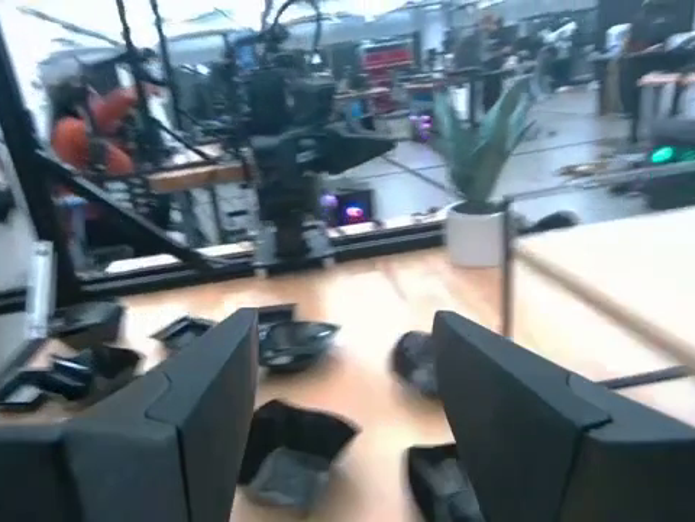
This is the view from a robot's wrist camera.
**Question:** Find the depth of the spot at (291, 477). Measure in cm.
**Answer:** ~33.3 centimeters

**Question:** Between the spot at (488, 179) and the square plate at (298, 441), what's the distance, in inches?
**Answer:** ~17.8 inches

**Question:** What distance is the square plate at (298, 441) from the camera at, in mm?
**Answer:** ~369 millimeters

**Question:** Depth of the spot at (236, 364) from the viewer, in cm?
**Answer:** ~8.1 centimeters

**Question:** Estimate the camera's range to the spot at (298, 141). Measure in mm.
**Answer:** ~558 millimeters

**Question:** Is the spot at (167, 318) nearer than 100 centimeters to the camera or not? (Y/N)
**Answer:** Y

